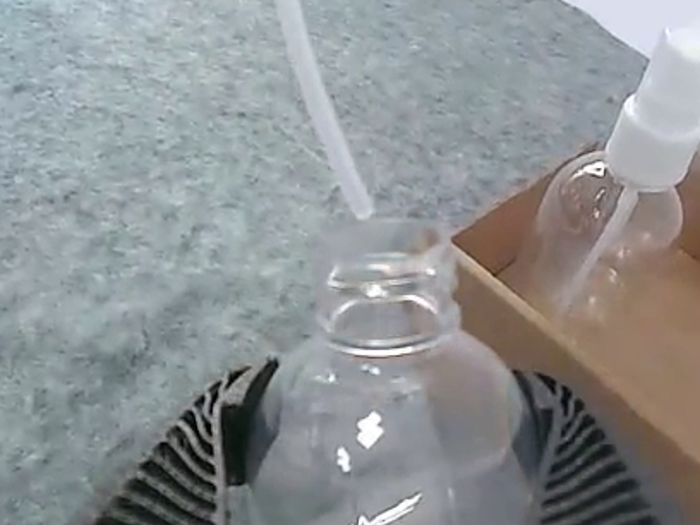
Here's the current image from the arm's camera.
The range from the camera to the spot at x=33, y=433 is 10in.
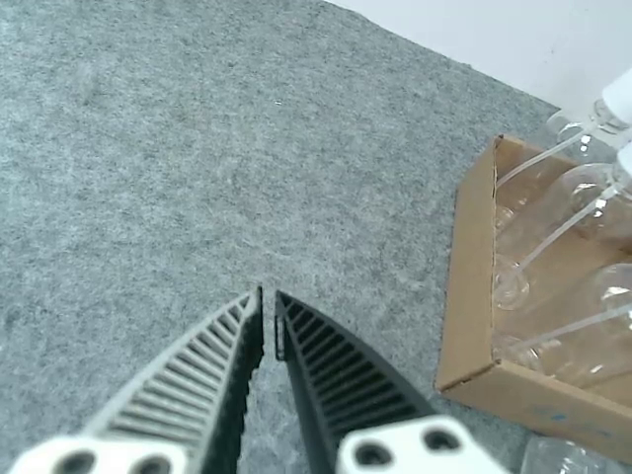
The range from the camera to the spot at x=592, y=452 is 8in.
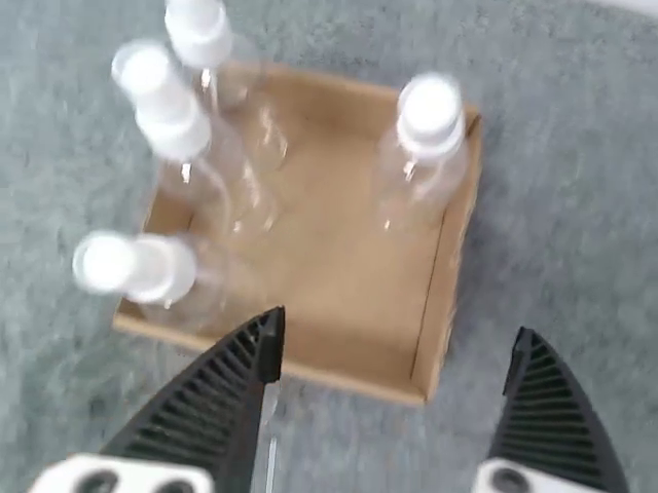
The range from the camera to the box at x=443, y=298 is 9in.
